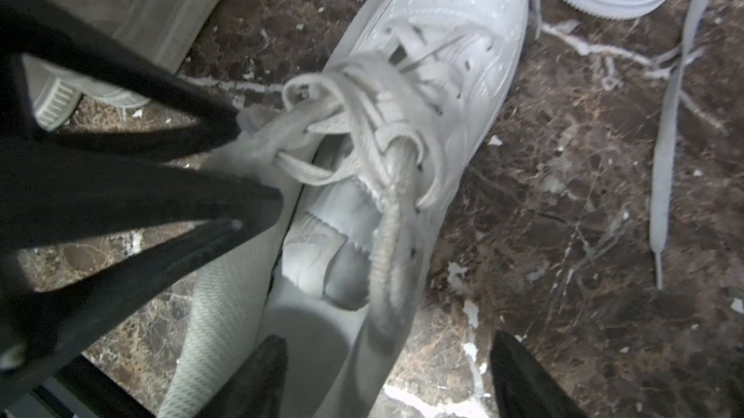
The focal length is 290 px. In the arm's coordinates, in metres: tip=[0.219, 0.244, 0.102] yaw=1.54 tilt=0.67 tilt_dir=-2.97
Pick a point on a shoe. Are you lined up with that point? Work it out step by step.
Shoe: at (398, 109)
Going straight down, the gripper lands at: (386, 349)
Error right in the picture ≈ 0.005 m
Error up in the picture ≈ 0.073 m
Picture right, in the arm's axes = (cos(yaw), sin(yaw)) = (cos(1.54), sin(1.54)) = (0.031, 1.000)
Picture up, in the arm's axes = (-sin(yaw), cos(yaw)) = (-1.000, 0.031)
Move = error right × picture right + error up × picture up = 0.005 × (0.031, 1.000) + 0.073 × (-1.000, 0.031) = (-0.073, 0.007) m
Goal = tip + move = (0.219, 0.244) + (-0.073, 0.007) = (0.146, 0.251) m
Distance to move = √((-0.073)² + 0.007²) = 0.073 m
Lined up (within 0.02 m)? 0.073 ≥ 0.02, so no
